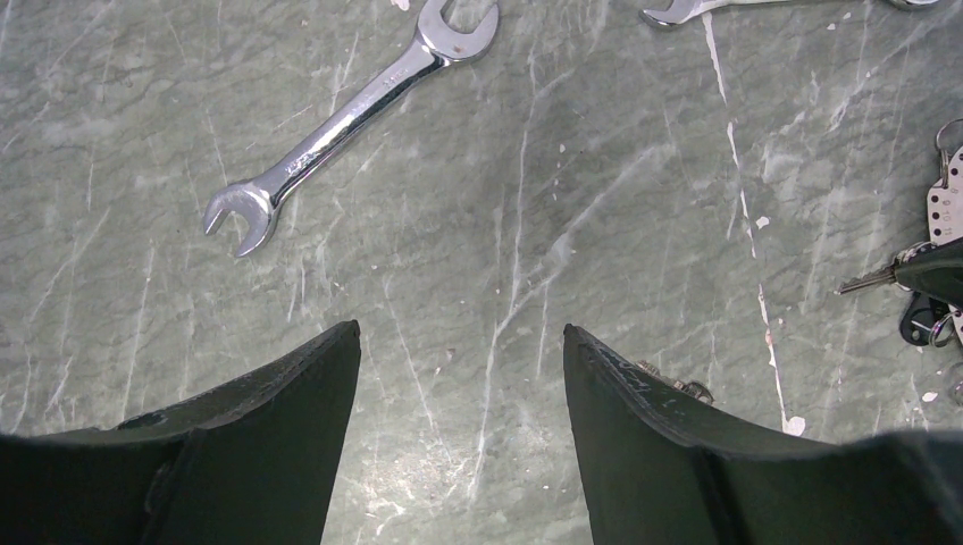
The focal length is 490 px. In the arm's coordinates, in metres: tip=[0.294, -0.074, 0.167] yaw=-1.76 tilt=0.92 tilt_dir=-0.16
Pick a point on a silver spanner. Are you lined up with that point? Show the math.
Silver spanner: pixel (252, 198)
Spot straight below the gripper: (482, 311)
Error right in the picture ≈ -0.146 m
Error up in the picture ≈ 0.070 m
Picture right, in the arm's axes = (cos(yaw), sin(yaw)) = (cos(-1.76), sin(-1.76)) = (-0.188, -0.982)
Picture up, in the arm's axes = (-sin(yaw), cos(yaw)) = (0.982, -0.188)
Move = error right × picture right + error up × picture up = -0.146 × (-0.188, -0.982) + 0.070 × (0.982, -0.188) = (0.096, 0.130) m
New position = tip + move = (0.294, -0.074) + (0.096, 0.130) = (0.390, 0.056) m
Distance to move = √(0.096² + 0.130²) = 0.162 m
Lined up (within 0.02 m)? 0.162 ≥ 0.02, so no
